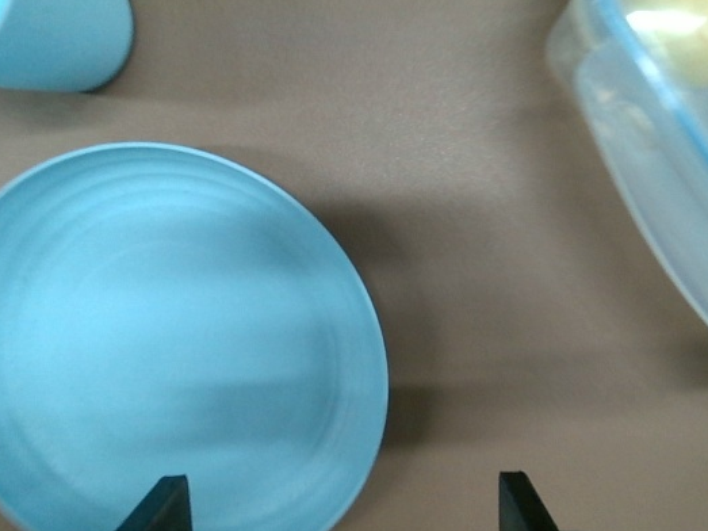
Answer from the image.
Question: Roughly how far is the spot at pixel column 444, row 210 from the light blue plate seen at column 148, row 354 in the actual scene?
Answer: 15.5cm

Question: Distance of the small blue cup seen at column 27, row 22 relative to the spot at pixel column 429, row 4?
Answer: 14.7cm

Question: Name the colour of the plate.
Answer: Light blue

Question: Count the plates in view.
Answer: One plate

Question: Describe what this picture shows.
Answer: A plate, part of what looks like a cup, and part of a clear container sit on a brownish surface, with two dark gripper tips at the bottom edge.

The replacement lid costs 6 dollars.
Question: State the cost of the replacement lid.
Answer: 6 dollars

Question: Please compute the straight-line distance between the spot at pixel column 704, row 339 and the spot at pixel column 351, row 149.
Answer: 18.2cm

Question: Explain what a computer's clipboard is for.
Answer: It temporarily holds copied or cut data so that it can be pasted elsewhere.

